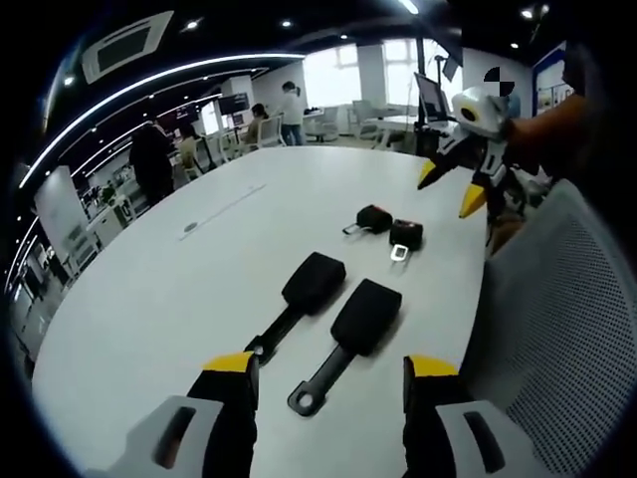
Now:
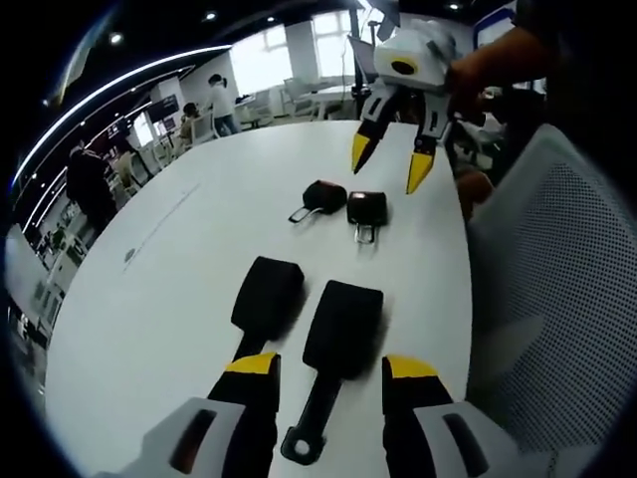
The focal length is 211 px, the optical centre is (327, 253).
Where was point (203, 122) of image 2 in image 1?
[270, 125]
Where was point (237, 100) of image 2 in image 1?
[306, 111]
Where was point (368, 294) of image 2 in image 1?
[391, 294]
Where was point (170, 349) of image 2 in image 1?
[217, 308]
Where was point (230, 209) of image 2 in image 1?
[293, 212]
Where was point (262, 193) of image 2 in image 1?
[322, 205]
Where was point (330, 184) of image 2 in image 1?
[381, 210]
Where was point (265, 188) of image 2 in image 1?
[325, 202]
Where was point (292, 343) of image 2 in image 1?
[324, 320]
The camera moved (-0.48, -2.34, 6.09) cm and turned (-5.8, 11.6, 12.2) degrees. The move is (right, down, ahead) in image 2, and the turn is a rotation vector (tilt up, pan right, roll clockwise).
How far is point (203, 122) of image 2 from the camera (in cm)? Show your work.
Match in image 1: (270, 125)
Lens distortion: too large to triangulate
Estimated depth ~ 204.0 cm
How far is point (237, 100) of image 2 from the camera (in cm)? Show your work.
Match in image 1: (306, 111)
Lens distortion: too large to triangulate
Estimated depth ~ 306.6 cm
